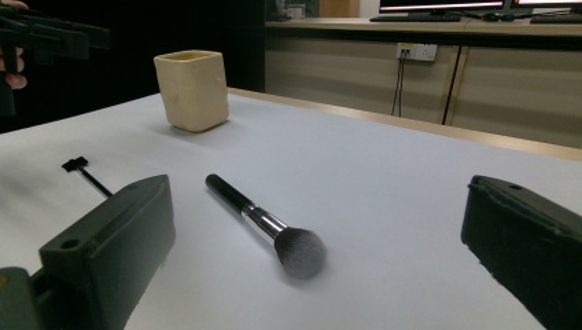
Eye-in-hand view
**Question:** How far does the surface at (566,85) lie from the point of view of this shot, in feet? Answer in JSON.
**Answer:** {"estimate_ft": 3.7}

**Question:** The surface at (406,61): how much farther than the surface at (563,182), in feet? Answer in JSON.
**Answer:** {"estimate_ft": 3.5}

**Question:** From the camera, how far is the surface at (501,132), in feet? Answer in JSON.
**Answer:** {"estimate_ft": 4.3}

**Question:** As seen in the photo, which lies farther from the camera: the surface at (380,90) or the surface at (339,160)? Answer in JSON.
**Answer:** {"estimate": "surface at (380,90)"}

**Question:** Using depth, how far is the surface at (339,160) from the surface at (408,85), in feet? Answer in JSON.
**Answer:** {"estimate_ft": 4.0}

**Question:** Tell me the distance between the surface at (406,61) and the surface at (501,132). Answer in feet. Answer in JSON.
**Answer:** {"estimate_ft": 1.7}

**Question:** How much distance separates the camera from the surface at (408,85), in feet? Answer in JSON.
**Answer:** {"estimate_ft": 4.7}

**Question:** how far is the surface at (380,90) from the surface at (566,85) in real life
Answer in feet. Answer in JSON.
**Answer:** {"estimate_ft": 2.3}

